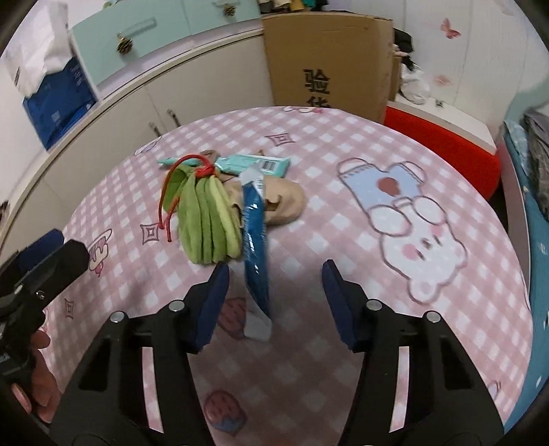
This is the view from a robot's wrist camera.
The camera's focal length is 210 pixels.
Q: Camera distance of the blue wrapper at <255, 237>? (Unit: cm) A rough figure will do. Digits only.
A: 12
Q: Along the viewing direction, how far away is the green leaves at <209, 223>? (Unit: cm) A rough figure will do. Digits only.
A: 13
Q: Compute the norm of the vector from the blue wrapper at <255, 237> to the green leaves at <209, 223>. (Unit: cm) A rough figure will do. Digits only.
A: 3
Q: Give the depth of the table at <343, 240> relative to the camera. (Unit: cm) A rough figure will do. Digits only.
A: 14
